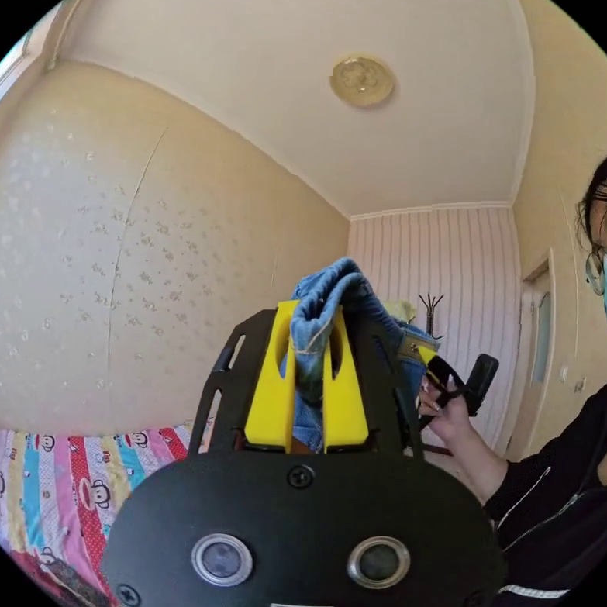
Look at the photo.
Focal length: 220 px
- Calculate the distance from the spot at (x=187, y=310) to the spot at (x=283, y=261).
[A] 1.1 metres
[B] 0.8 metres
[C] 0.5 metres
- A
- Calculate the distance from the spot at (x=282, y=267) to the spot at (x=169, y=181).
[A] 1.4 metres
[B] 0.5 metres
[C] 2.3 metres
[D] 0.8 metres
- A
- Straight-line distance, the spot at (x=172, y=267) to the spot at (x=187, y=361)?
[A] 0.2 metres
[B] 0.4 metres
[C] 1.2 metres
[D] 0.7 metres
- D
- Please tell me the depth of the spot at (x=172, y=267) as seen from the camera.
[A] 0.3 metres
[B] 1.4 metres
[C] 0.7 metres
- B
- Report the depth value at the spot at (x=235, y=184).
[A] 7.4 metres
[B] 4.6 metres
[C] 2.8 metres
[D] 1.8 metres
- D
